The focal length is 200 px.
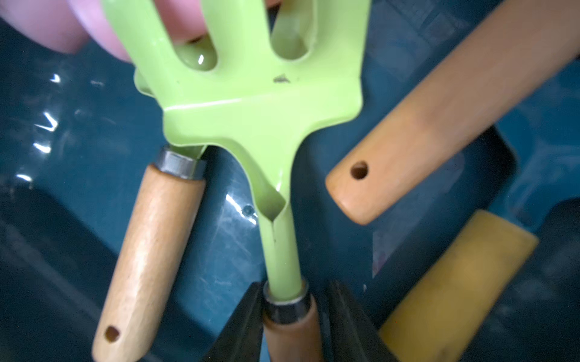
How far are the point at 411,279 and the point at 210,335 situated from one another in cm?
10.2

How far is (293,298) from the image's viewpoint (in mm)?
75

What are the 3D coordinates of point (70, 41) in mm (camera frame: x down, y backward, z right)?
(-45, -71, -77)

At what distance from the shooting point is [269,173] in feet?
0.232

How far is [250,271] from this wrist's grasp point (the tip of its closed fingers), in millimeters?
22

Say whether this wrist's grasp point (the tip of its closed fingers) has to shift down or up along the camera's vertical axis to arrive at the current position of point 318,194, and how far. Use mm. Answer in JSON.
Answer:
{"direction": "up", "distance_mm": 45}

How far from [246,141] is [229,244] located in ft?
0.165

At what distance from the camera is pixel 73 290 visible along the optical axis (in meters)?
0.101

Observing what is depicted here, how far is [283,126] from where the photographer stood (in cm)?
6.9

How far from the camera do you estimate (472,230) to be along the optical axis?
3.07 inches

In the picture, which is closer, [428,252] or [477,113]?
[477,113]

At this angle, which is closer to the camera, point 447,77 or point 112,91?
point 447,77

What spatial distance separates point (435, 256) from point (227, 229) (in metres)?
0.092

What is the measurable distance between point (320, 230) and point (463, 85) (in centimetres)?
6.9

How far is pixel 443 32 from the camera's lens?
0.073 metres

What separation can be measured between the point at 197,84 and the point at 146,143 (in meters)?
0.049

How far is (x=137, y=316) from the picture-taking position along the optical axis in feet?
0.266

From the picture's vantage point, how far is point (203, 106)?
6.7cm

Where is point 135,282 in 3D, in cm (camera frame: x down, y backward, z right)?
(3.8, -7.9, -6.1)

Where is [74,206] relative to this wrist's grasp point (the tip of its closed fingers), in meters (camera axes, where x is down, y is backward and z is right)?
(-0.038, -0.007, -0.110)

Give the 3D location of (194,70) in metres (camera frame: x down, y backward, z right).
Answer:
(-0.030, -0.061, -0.029)

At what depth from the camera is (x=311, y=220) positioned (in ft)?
0.295

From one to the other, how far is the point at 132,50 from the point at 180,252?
0.223ft

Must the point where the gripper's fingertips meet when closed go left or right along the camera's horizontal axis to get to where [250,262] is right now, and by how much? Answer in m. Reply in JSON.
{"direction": "left", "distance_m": 0.020}

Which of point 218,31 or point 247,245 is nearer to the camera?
point 218,31
